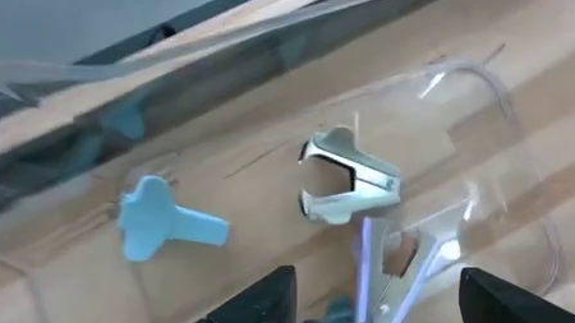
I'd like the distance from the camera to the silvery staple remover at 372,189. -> From where the picture was taken, the silvery staple remover at 372,189 is about 22.1 cm away.
